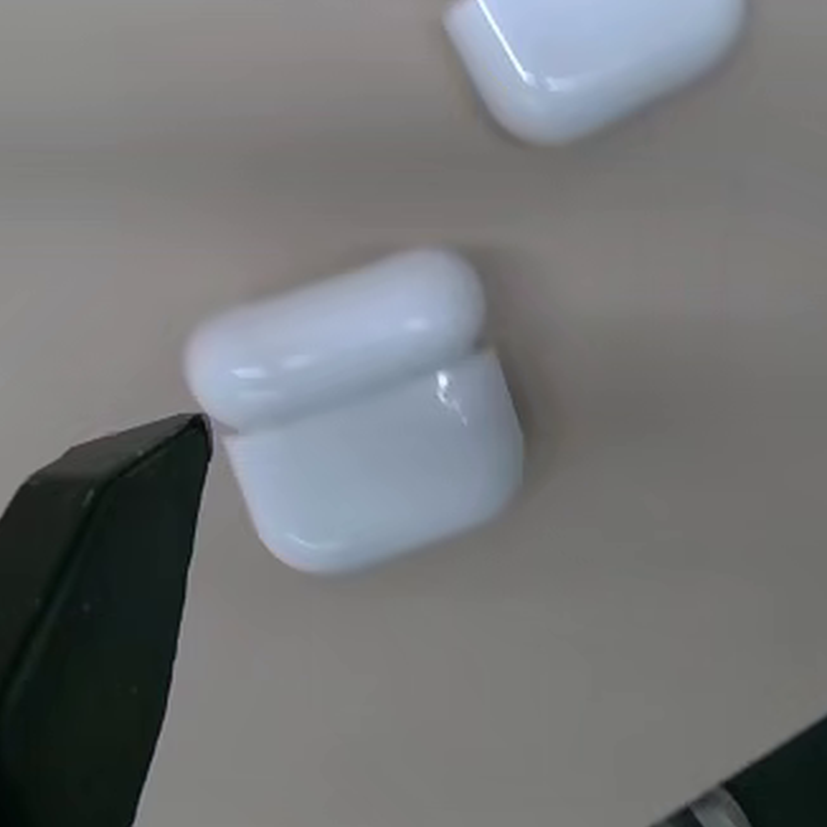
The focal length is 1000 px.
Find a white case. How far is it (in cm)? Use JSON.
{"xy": [361, 409], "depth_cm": 16.7}
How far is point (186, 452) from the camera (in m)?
0.095
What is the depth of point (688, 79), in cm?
16.6
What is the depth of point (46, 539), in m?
0.070
